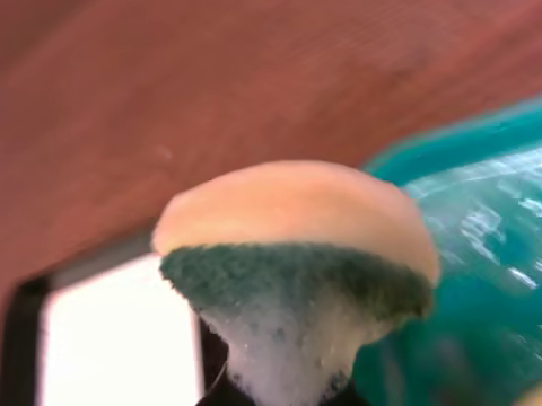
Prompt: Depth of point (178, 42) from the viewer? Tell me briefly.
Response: That's 12.0 inches.

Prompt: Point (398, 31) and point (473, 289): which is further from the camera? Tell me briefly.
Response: I'd go with point (398, 31).

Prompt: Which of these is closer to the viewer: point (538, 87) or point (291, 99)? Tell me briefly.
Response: Pretty sure it's point (538, 87).

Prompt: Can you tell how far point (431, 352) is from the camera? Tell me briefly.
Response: About 5.7 inches from the camera.

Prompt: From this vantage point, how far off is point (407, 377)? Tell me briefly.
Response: I'd say 5.8 inches.

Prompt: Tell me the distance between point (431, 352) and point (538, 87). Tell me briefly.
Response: roughly 4.7 inches

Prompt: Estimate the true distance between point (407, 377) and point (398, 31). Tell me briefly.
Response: It comes to 6.7 inches.

